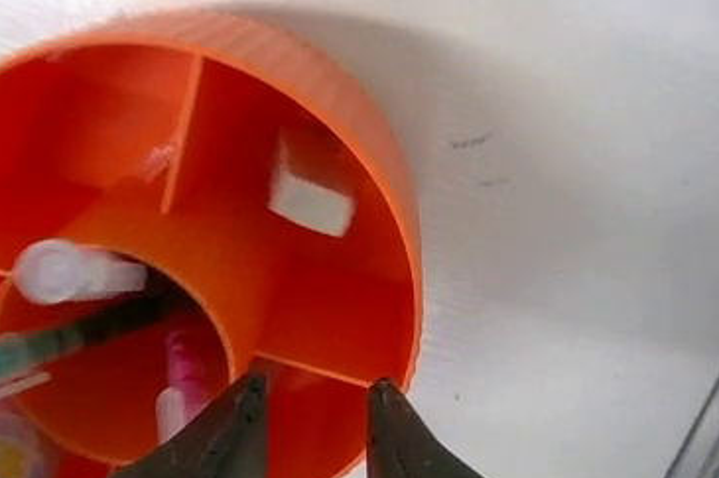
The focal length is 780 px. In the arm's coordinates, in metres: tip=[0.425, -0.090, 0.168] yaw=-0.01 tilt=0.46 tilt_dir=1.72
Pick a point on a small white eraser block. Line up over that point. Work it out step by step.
Small white eraser block: pixel (312, 189)
Spot straight below the gripper: (359, 203)
Gap right in the image ≈ -0.009 m
Gap up in the image ≈ 0.020 m
Image right, in the arm's axes = (cos(yaw), sin(yaw)) = (cos(-0.01), sin(-0.01)) = (1.000, -0.010)
Image up, in the arm's axes = (-sin(yaw), cos(yaw)) = (0.010, 1.000)
Move = gap right × image right + gap up × image up = -0.009 × (1.000, -0.010) + 0.020 × (0.010, 1.000) = (-0.009, 0.020) m
Goal = tip + move = (0.425, -0.090) + (-0.009, 0.020) = (0.416, -0.070) m
Length of the move = √((-0.009)² + 0.020²) = 0.022 m
Lined up before the move (within 0.02 m)? 0.022 ≥ 0.02, so no
